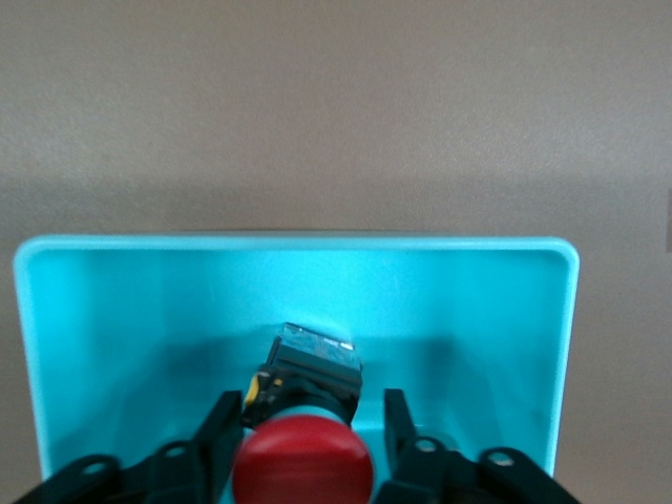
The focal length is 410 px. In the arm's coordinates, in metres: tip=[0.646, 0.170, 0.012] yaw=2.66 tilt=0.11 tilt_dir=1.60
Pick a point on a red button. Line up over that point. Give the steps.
Red button: pixel (302, 462)
Where the gripper would land: (313, 386)
Error right in the picture ~ -0.001 m
Error up in the picture ~ 0.022 m (measured in the arm's xy plane; from this camera angle, the point appears below the landing spot)
Picture right, in the arm's axes = (cos(yaw), sin(yaw)) = (cos(2.66), sin(2.66)) = (-0.886, 0.463)
Picture up, in the arm's axes = (-sin(yaw), cos(yaw)) = (-0.463, -0.886)
Move = error right * picture right + error up * picture up = -0.001 * (-0.886, 0.463) + 0.022 * (-0.463, -0.886) = (-0.009, -0.020) m
New position = tip + move = (0.646, 0.170) + (-0.009, -0.020) = (0.637, 0.150) m
Distance to move = sqrt((-0.009)**2 + (-0.020)**2) = 0.022 m
Lined up already (within 0.02 m)? 0.022 >= 0.02, so no
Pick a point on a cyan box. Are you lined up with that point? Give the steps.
Cyan box: pixel (126, 305)
Where the gripper would land: (313, 386)
Error right in the picture ~ -0.064 m
Error up in the picture ~ 0.050 m
Picture right, in the arm's axes = (cos(yaw), sin(yaw)) = (cos(2.66), sin(2.66)) = (-0.886, 0.463)
Picture up, in the arm's axes = (-sin(yaw), cos(yaw)) = (-0.463, -0.886)
Move = error right * picture right + error up * picture up = -0.064 * (-0.886, 0.463) + 0.050 * (-0.463, -0.886) = (0.034, -0.074) m
New position = tip + move = (0.646, 0.170) + (0.034, -0.074) = (0.680, 0.096) m
Distance to move = sqrt(0.034**2 + (-0.074)**2) = 0.081 m
Lined up (within 0.02 m)? 0.081 >= 0.02, so no
